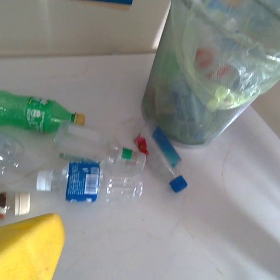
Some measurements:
The distance from the fingertips to the blue-labelled bottle located at (x=83, y=182) is twenty-nine centimetres.
